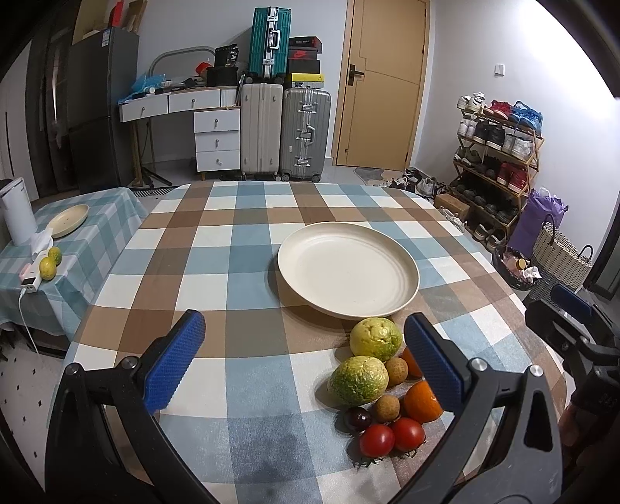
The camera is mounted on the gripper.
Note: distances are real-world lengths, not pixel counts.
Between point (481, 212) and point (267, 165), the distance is 1.64 m.
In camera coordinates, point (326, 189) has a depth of 0.60 m.
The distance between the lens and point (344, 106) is 2.02 m.
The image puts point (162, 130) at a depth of 1.75 m.
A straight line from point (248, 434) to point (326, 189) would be 0.55 m long.
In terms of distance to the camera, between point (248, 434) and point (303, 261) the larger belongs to point (303, 261).
